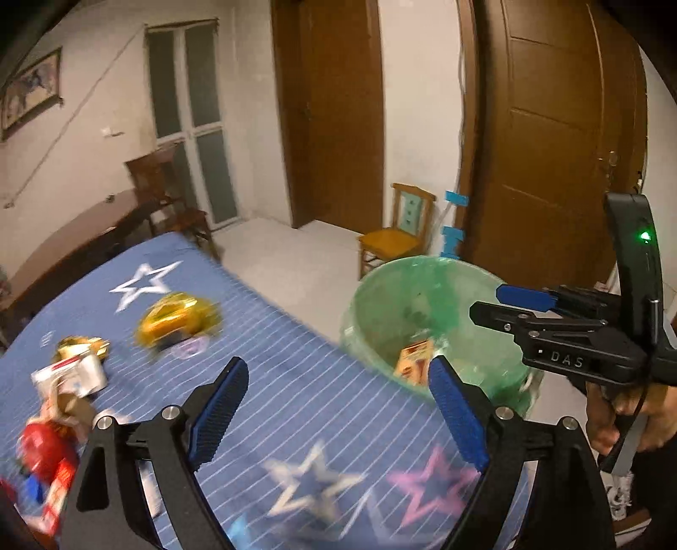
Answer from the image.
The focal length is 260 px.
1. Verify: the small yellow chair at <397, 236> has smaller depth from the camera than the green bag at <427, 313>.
no
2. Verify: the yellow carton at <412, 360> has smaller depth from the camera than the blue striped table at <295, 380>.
no
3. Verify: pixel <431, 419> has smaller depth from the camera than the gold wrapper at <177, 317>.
yes
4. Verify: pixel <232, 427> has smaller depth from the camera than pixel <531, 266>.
yes
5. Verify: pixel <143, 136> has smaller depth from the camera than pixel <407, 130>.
no
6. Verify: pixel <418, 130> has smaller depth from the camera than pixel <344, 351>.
no
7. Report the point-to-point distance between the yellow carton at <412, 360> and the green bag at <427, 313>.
~8.8 cm
